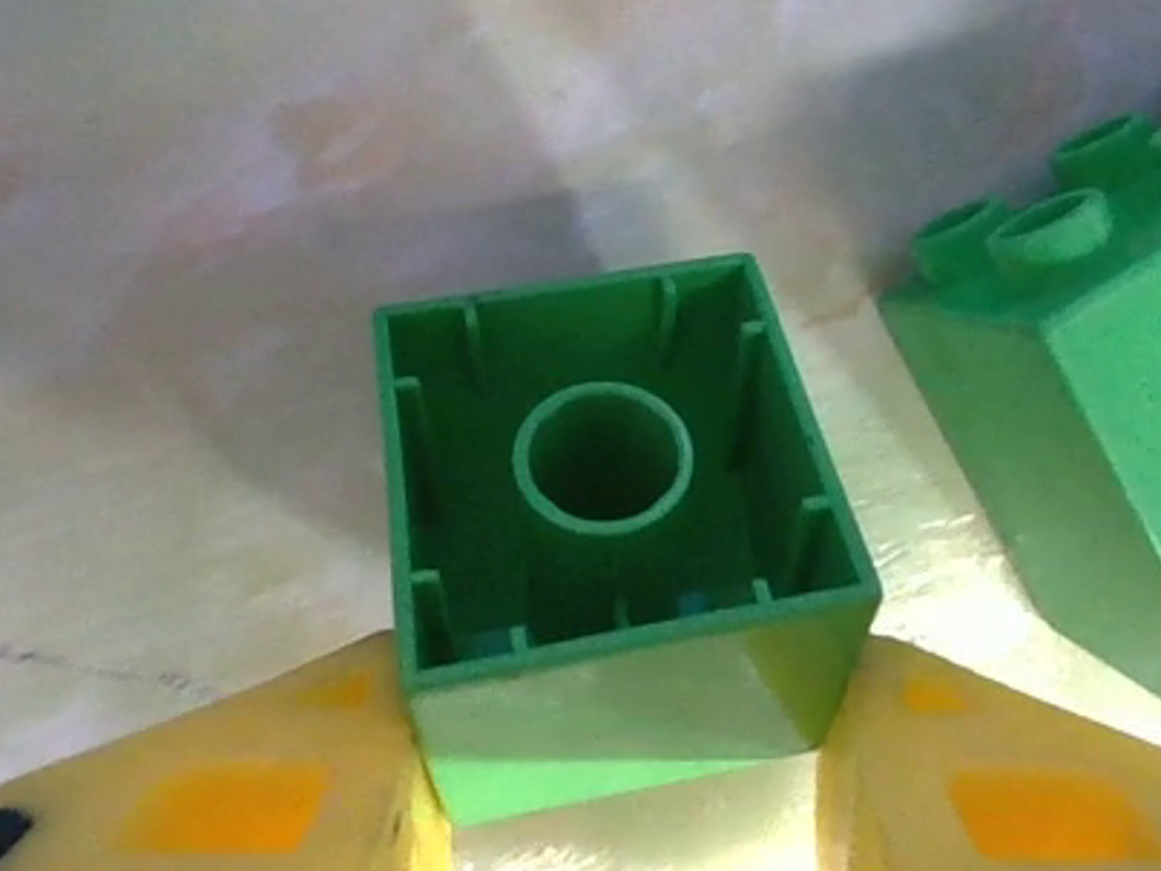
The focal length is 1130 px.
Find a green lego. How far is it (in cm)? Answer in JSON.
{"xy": [639, 587], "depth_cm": 8.8}
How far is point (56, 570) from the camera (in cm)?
10.0
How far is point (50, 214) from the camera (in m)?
0.098
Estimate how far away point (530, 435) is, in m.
0.085
